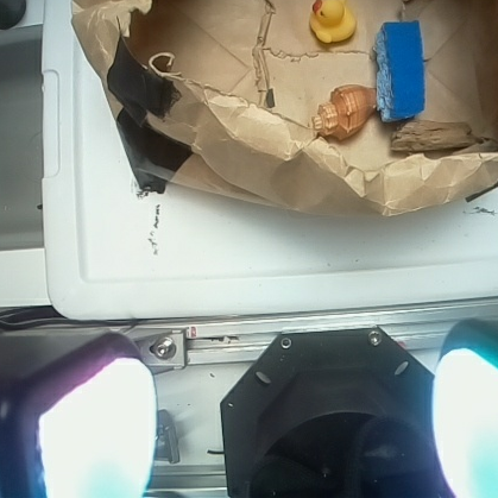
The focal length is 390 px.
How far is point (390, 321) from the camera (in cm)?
27.4
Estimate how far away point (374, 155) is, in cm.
28.1
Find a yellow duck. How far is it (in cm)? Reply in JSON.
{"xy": [333, 23], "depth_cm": 27.4}
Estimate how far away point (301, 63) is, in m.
0.289
